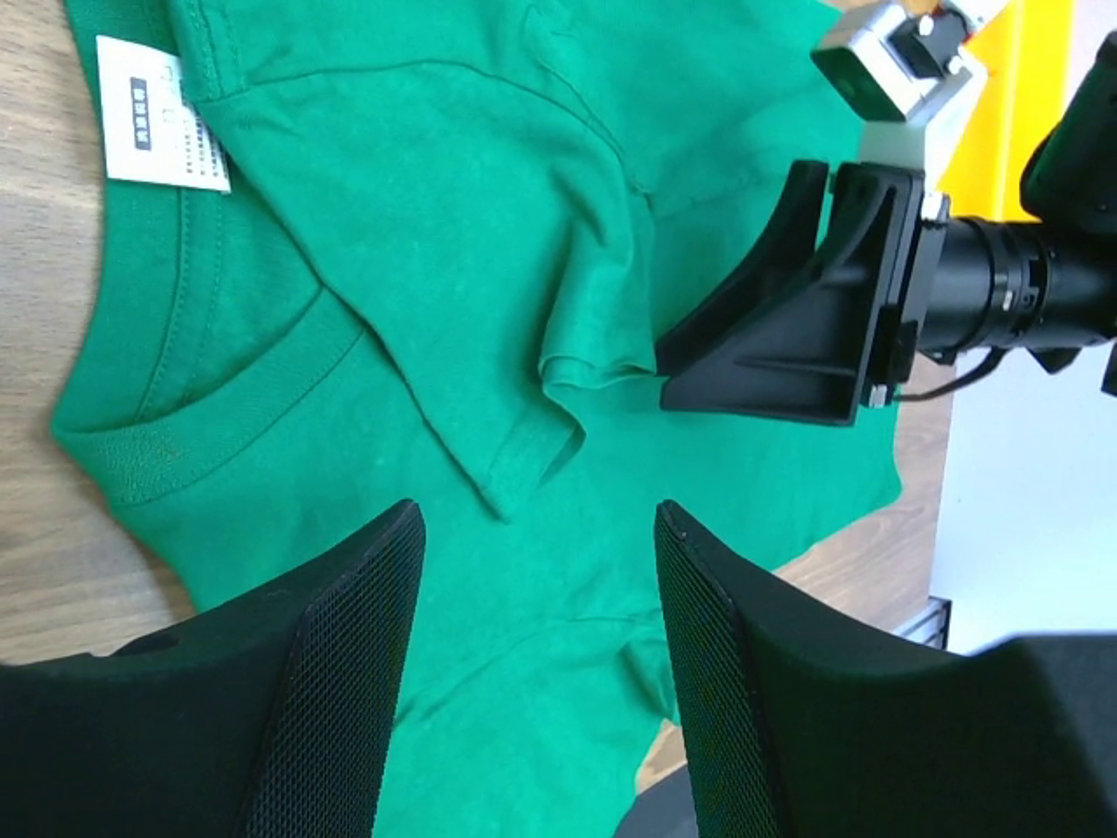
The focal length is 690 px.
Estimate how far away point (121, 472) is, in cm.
16.8
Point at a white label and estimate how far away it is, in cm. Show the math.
Location: (157, 140)
Endpoints: (157, 51), (168, 183)
Apparent size = √((168 - 157)² + (183 - 51)²) = 132 px
Real size ≈ 3.0 cm
Depth = focal length × real size / apparent size = 690 × 3.0 / 132 = 15.7 cm
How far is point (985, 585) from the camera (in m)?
0.810
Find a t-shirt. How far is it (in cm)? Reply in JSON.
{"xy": [491, 192], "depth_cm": 25.3}
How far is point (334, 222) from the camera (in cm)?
20.4
